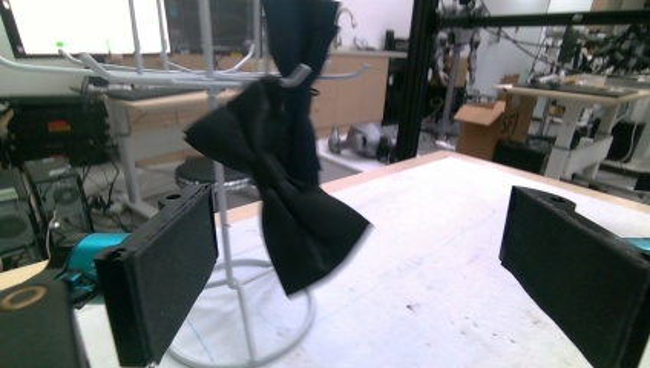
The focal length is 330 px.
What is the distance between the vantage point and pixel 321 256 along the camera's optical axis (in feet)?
0.562

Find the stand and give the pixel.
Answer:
(230,259)

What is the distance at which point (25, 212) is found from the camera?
1129 mm

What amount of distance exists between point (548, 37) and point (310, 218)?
460.8cm

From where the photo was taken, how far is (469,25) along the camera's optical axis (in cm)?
131.8

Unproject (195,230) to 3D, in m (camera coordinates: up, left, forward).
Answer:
(-0.012, 0.032, 0.083)

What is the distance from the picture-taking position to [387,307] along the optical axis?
315 mm

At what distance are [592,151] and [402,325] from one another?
259.8 centimetres

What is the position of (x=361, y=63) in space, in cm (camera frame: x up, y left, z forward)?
(126.0, -37.4, 348.2)

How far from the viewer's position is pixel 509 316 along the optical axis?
311 millimetres

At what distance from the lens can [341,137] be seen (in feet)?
10.062

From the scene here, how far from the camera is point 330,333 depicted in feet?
0.933

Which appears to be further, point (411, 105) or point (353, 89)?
point (353, 89)

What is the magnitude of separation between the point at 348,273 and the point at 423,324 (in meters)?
0.094

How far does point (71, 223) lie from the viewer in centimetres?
140.0

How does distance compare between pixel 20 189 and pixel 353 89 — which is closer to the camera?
pixel 20 189

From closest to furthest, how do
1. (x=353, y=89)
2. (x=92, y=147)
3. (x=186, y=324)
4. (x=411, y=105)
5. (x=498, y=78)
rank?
(x=186, y=324) < (x=411, y=105) < (x=92, y=147) < (x=353, y=89) < (x=498, y=78)

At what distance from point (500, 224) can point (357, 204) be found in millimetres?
208
